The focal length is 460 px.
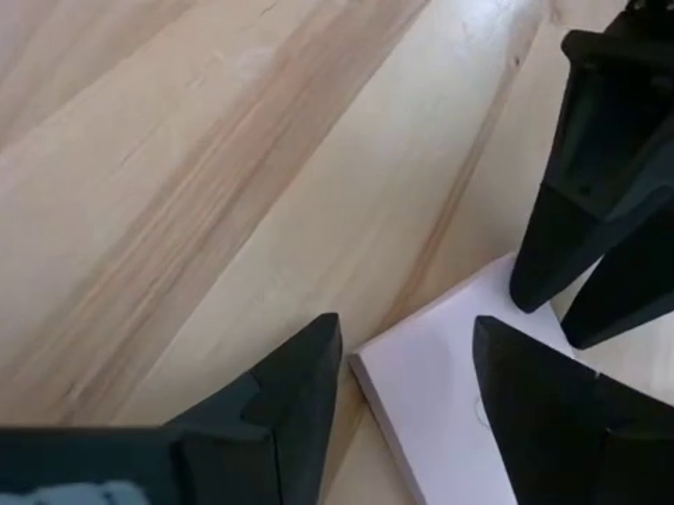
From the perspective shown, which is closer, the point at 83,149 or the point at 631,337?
the point at 83,149

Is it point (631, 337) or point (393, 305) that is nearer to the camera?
point (393, 305)

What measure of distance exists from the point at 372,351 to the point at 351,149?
52 mm

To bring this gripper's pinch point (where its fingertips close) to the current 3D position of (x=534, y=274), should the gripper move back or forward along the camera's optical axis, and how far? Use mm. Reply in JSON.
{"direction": "forward", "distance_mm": 20}

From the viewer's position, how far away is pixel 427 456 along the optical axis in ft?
0.346

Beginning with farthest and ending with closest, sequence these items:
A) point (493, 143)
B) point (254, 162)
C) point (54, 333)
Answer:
point (493, 143)
point (254, 162)
point (54, 333)

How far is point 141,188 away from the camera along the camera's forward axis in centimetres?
9.1

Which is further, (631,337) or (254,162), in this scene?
(631,337)

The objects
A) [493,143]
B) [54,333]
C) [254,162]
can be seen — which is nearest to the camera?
[54,333]

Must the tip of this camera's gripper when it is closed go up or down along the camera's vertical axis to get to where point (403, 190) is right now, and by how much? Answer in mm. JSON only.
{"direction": "up", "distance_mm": 36}

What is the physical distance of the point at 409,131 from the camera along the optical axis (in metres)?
0.130

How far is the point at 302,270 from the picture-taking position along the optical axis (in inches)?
4.09

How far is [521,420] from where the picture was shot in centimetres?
7.9

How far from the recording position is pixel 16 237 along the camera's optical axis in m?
0.080

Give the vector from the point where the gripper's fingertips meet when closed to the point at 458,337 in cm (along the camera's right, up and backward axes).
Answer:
(1.6, -0.4, -1.1)

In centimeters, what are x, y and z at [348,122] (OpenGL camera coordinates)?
(0.3, 3.4, -12.0)

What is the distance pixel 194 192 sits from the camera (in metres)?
0.096

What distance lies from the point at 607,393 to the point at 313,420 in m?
0.047

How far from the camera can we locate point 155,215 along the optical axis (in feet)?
0.299

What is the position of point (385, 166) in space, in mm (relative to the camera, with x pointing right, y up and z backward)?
(13, 23, -123)

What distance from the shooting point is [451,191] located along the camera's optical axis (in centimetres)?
13.3

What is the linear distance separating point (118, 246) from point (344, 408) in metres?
0.058

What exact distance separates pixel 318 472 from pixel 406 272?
0.175 ft

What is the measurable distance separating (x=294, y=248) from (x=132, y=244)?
0.109 ft

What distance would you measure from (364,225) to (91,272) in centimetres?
6.1

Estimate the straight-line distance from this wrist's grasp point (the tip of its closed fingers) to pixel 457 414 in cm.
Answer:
2.6

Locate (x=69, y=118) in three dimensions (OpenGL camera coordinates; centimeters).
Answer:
(-5.0, 2.5, -8.8)
